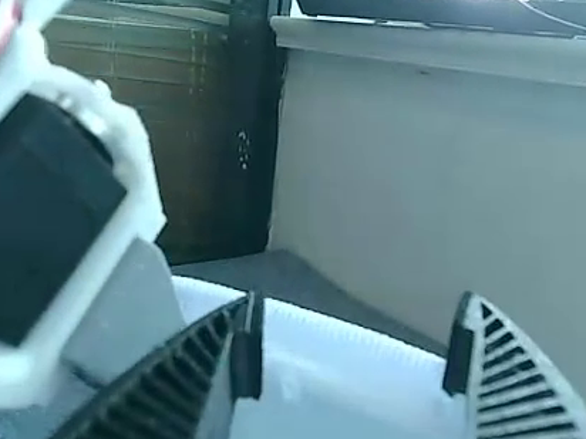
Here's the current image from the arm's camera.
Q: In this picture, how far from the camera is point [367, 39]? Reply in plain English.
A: Relative to the camera, point [367, 39] sits at a depth of 579 millimetres.
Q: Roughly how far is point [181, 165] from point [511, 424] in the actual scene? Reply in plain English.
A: As the crow flies, point [181, 165] to point [511, 424] is 642 millimetres.
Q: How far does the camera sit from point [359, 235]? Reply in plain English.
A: The image puts point [359, 235] at a depth of 634 millimetres.
